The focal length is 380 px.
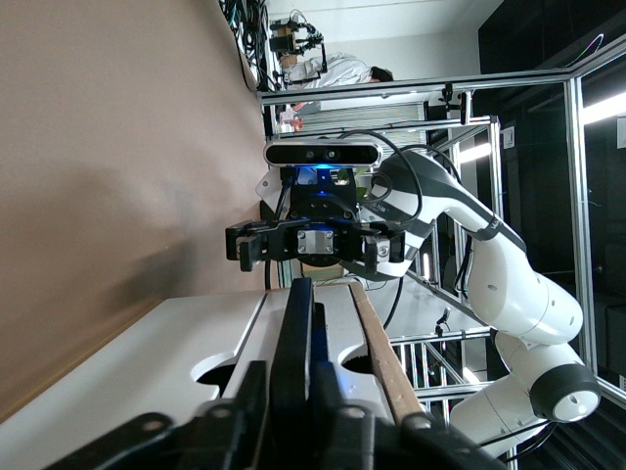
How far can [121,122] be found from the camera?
13.62 inches

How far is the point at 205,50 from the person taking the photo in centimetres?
66.8

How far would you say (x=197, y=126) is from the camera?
0.582 m

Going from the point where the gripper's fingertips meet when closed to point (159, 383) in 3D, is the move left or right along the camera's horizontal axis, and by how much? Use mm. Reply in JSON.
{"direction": "left", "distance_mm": 77}

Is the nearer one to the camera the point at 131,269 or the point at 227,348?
the point at 227,348

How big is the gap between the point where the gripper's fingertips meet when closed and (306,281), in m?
0.090

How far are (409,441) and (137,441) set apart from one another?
74 mm

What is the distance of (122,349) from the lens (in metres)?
0.259

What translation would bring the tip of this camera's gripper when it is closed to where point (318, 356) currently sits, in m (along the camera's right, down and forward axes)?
(0.012, 0.001, 0.040)

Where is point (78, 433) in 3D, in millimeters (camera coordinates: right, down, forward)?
(-108, 88, 171)

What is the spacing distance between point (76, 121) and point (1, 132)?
7.4 cm

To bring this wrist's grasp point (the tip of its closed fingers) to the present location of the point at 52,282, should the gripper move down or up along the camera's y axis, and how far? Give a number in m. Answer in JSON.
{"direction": "up", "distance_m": 0.035}

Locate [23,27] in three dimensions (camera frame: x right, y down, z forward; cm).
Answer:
(-18.2, -13.2, 23.6)

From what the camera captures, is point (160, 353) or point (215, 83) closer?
point (160, 353)

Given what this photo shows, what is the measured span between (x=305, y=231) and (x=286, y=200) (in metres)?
0.079

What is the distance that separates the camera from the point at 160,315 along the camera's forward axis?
326 mm

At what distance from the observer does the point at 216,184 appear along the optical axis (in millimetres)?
665

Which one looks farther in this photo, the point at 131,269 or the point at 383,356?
the point at 131,269

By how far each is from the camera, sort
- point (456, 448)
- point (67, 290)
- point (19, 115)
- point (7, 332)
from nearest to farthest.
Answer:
1. point (456, 448)
2. point (7, 332)
3. point (19, 115)
4. point (67, 290)

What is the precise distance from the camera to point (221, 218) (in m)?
0.674

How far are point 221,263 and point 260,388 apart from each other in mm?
526

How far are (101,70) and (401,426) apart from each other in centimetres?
35.5

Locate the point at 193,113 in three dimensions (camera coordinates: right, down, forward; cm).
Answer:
(-18.4, -18.9, 56.5)

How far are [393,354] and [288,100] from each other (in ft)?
4.235

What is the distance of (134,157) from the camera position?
14.42 inches

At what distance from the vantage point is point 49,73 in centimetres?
25.4

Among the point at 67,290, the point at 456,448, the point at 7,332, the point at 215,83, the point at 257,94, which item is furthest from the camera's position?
the point at 257,94
